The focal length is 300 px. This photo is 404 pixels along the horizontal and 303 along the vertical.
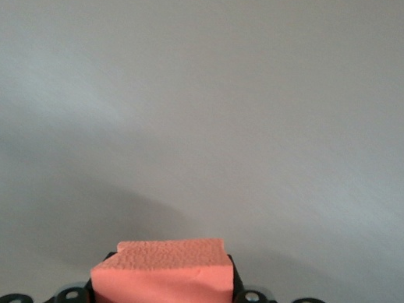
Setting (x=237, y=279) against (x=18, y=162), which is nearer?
(x=237, y=279)

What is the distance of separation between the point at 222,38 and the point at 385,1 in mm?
136

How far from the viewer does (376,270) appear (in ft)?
0.805

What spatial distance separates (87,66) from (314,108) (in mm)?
200

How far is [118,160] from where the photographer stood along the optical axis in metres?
0.262

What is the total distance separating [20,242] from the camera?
0.260m

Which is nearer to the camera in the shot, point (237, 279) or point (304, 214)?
point (237, 279)

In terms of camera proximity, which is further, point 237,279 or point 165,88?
point 165,88

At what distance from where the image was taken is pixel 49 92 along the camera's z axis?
0.269m

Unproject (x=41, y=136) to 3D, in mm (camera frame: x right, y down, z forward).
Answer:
(-146, -14, 267)

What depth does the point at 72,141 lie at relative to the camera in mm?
265

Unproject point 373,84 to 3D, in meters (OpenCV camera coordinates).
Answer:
(0.141, -0.055, 0.256)

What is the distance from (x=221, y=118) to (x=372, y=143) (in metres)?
0.125

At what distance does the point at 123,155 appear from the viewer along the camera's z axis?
26.2 cm

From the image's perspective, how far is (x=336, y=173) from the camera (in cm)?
25.2

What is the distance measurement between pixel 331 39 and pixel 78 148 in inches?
9.28

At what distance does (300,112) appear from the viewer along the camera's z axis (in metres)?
0.257
